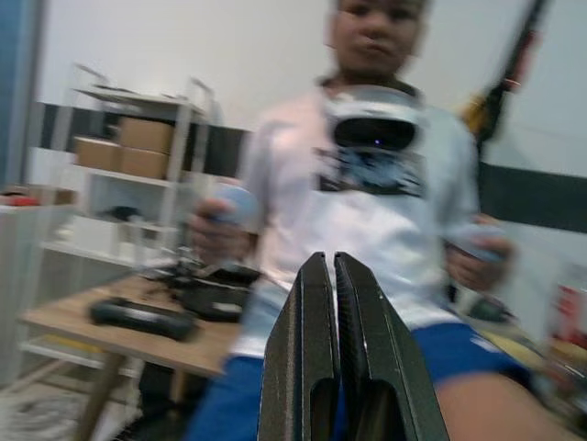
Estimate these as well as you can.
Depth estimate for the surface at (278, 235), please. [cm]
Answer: 62.8 centimetres
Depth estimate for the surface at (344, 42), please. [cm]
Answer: 61.1 centimetres
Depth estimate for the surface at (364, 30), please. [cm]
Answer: 58.0 centimetres
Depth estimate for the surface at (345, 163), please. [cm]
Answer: 59.6 centimetres
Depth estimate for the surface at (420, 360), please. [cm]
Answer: 7.3 centimetres
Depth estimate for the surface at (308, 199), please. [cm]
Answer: 59.8 centimetres
